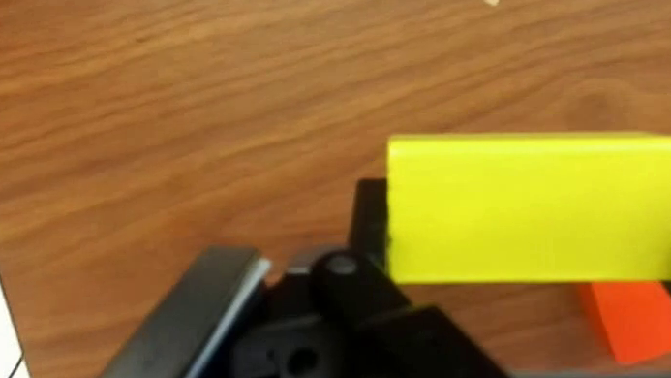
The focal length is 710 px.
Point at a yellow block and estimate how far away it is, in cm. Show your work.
Location: (537, 209)
Endpoints: (537, 132), (539, 282)
Span in pixels = √((539 - 537)² + (282 - 132)²) = 150 px
Actual span ≈ 3.0 cm
Distance = focal length × actual span / span in pixels = 710 × 3.0 / 150 = 14.2 cm
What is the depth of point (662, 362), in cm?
24.9
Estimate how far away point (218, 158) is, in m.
0.244
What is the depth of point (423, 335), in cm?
9.4
